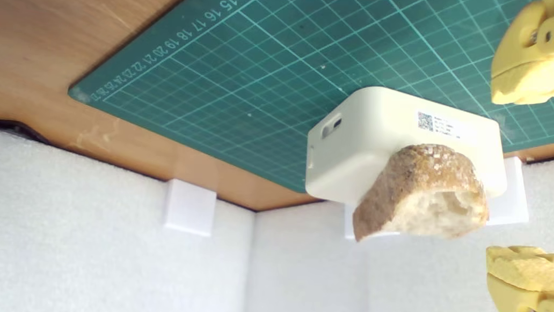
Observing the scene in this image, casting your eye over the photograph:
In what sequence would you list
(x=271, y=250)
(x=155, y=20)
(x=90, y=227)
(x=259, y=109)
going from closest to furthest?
(x=155, y=20), (x=259, y=109), (x=90, y=227), (x=271, y=250)

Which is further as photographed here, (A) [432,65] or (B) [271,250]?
(B) [271,250]

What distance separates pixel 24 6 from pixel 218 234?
405 millimetres

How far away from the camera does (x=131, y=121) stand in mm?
390

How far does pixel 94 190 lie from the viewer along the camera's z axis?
47.5cm

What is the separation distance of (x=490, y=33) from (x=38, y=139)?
1.460ft

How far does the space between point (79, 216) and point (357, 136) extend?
341 millimetres

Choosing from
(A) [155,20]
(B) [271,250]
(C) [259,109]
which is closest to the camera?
(A) [155,20]

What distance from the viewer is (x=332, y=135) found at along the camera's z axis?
331 mm

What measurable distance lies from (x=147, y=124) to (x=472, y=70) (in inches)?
11.31

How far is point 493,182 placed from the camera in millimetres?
313

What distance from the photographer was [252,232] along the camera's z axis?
64.6cm

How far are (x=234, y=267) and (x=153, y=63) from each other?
15.48 inches

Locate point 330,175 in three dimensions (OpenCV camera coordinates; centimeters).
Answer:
(4.4, 1.6, 32.3)

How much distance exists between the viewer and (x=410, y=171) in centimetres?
25.1

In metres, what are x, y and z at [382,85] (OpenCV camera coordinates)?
(0.079, -0.053, 0.302)

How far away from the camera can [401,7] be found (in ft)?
0.761

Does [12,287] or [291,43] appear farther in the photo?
[12,287]

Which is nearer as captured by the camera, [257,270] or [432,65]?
[432,65]

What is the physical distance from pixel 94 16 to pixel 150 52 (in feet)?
0.133

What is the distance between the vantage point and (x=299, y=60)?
0.926 ft

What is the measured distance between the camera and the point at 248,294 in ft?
2.006

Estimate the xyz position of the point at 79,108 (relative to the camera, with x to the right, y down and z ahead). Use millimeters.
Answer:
(-188, -45, 382)
